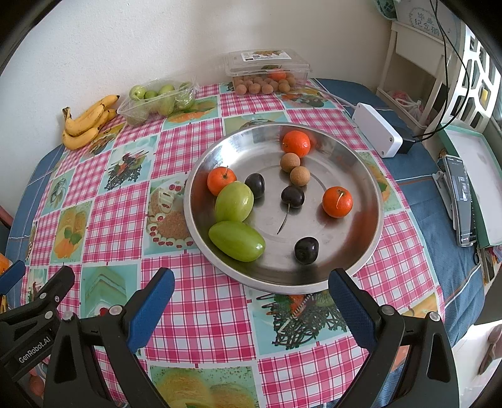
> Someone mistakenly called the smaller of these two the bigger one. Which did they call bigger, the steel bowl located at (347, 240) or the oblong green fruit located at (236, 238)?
the oblong green fruit
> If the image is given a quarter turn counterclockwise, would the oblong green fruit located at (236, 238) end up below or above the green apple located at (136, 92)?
above
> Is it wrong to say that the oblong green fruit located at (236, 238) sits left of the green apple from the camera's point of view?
yes
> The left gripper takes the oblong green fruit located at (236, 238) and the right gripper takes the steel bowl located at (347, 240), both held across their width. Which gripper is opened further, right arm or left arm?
right arm
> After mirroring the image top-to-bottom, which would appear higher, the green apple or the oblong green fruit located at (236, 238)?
the oblong green fruit
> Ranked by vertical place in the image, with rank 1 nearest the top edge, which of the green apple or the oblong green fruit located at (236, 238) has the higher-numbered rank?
the oblong green fruit
